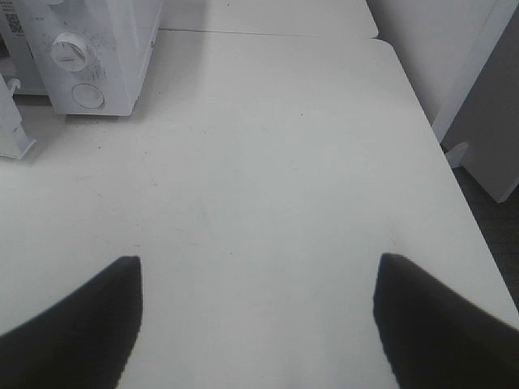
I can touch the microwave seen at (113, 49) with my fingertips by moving 151 millimeters to the left, 44 millimeters up and 369 millimeters forward.
